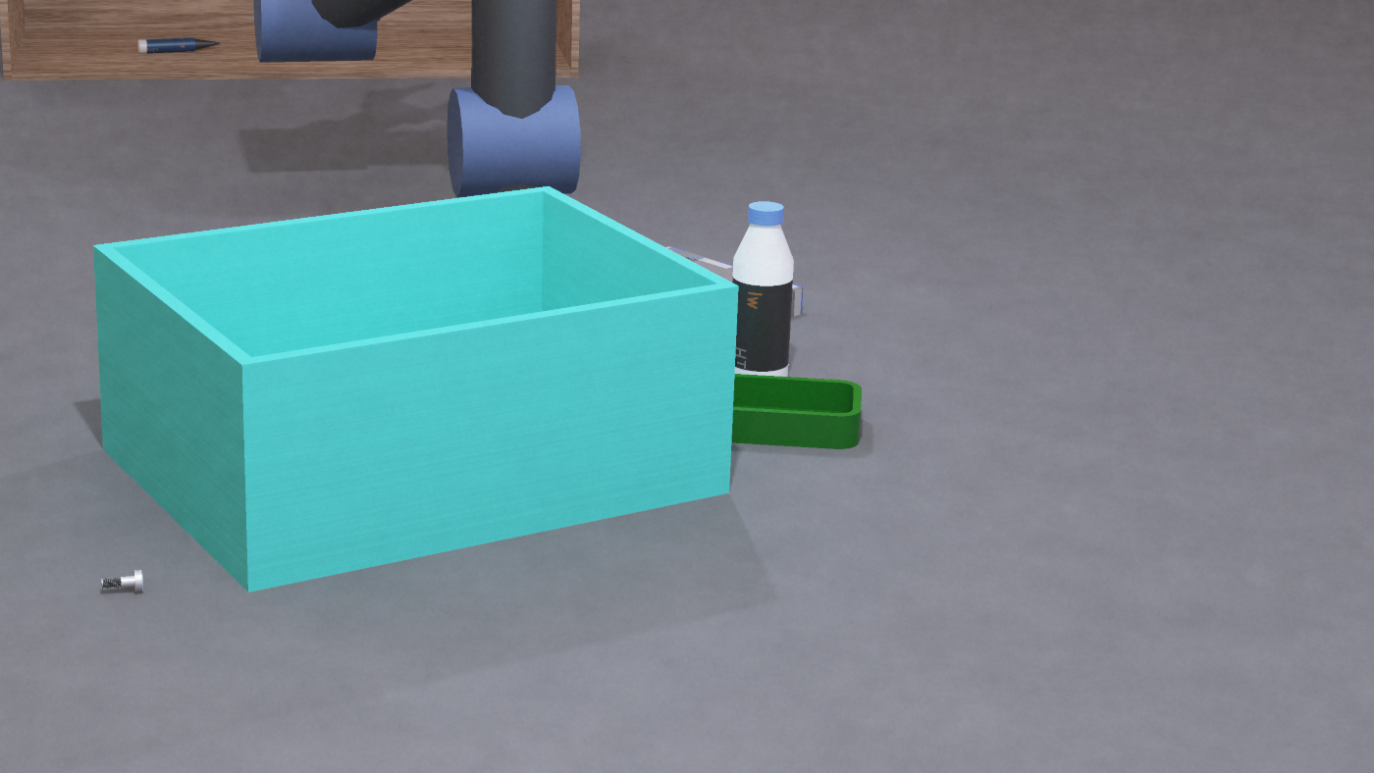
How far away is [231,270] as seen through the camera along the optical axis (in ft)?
6.63

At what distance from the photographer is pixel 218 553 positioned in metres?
1.83

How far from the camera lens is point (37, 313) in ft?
7.64

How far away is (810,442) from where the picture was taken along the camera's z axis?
6.831 ft

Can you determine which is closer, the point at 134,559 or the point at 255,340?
the point at 134,559

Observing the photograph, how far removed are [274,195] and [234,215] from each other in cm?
8.2

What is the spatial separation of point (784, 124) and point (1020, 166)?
30.8 cm

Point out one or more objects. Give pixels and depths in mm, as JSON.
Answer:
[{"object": "bottle", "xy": [764, 293], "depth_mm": 2181}]

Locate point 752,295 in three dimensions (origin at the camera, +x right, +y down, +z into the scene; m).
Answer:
(0.056, -0.078, 2.183)

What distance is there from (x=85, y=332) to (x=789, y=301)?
63.4 cm

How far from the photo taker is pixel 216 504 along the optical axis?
1.82 meters

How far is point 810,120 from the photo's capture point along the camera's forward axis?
3095mm

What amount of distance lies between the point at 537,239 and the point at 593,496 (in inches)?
12.83

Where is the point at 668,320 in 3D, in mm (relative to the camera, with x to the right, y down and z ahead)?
(-14, -50, 1904)

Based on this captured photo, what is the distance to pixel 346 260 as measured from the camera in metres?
2.07

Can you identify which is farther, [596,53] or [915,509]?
[596,53]

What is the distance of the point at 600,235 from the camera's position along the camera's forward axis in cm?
207.9
